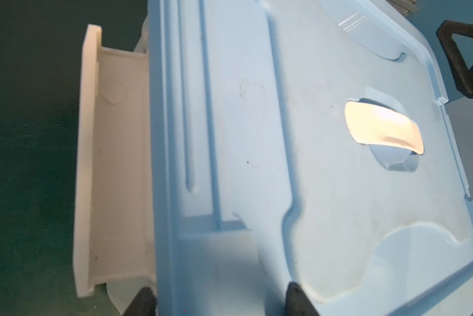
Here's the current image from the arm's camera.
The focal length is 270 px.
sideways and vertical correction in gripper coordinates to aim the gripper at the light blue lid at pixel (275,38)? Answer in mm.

Shift 28 millimeters right and 64 millimeters up.

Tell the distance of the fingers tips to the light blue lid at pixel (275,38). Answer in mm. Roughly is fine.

Around 101 millimeters, I'd say.

